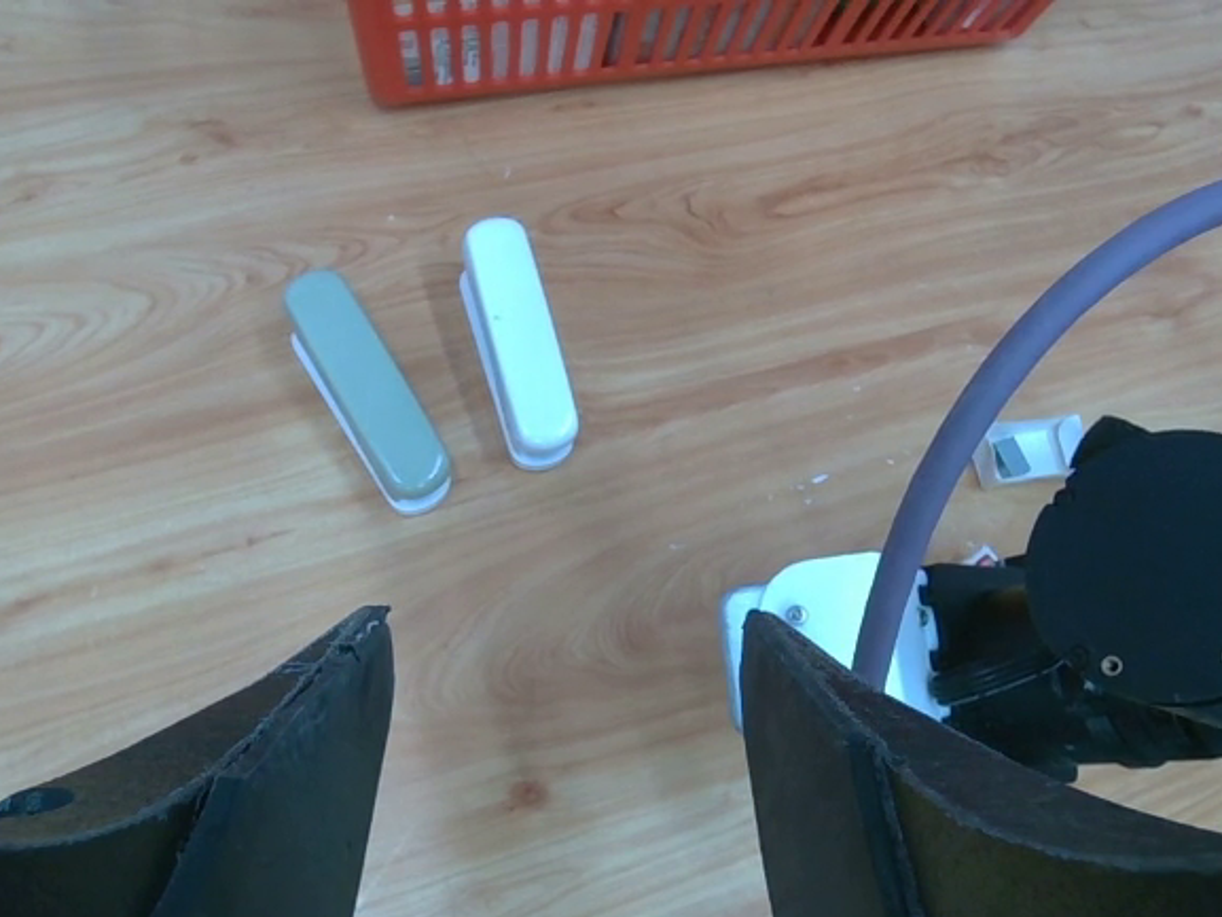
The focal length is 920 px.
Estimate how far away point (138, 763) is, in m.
0.083
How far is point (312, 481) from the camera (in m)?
0.403
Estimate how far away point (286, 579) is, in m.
0.389
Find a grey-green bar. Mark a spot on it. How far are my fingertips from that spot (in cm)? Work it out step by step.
Where the fingertips would meet: pixel (564, 624), depth ≈ 14.9 cm
Grey-green bar: pixel (342, 350), depth ≈ 37.3 cm
Ahead = object depth - fingertip depth = 37.3 - 14.9 = 22.4 cm
Right of the fingertips ≈ -9.3 cm
Down from the fingertips ≈ -8.5 cm
Straight-line distance = √(ahead² + right² + down²) = √(22.4² + (-9.3)² + (-8.5)²) = 25.7 cm
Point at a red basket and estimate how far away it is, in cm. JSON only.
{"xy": [441, 47], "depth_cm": 42.6}
